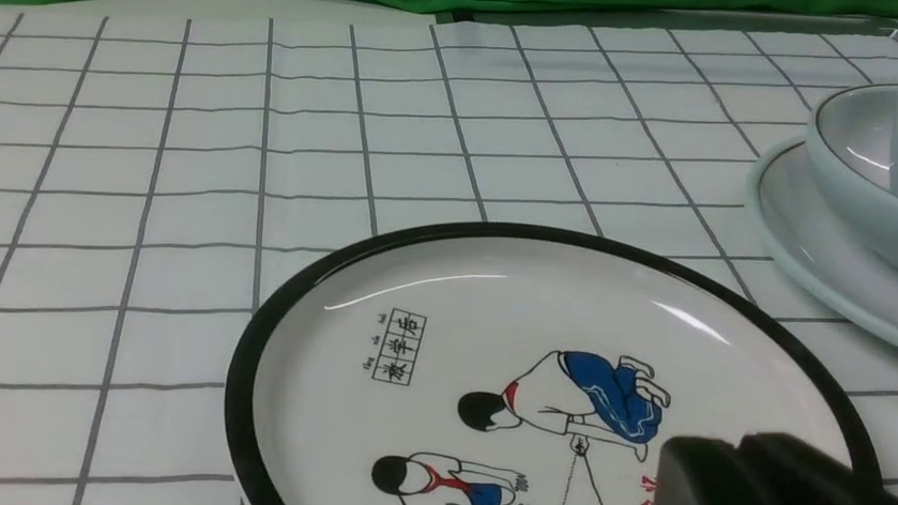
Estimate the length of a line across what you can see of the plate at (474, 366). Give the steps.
True size ≈ 18.6 cm
Edge pixels: (226, 429), (864, 429)
Size in pixels = 864 − 226 = 638 px
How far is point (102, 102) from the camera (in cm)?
47.8
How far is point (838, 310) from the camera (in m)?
0.343
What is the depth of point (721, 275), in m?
0.386
